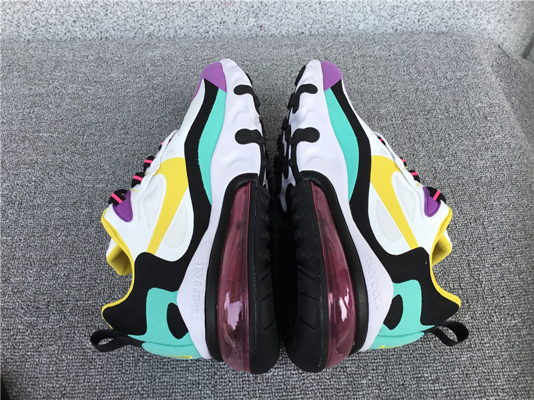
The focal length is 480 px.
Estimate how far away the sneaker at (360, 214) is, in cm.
40.6
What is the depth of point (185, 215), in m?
0.352
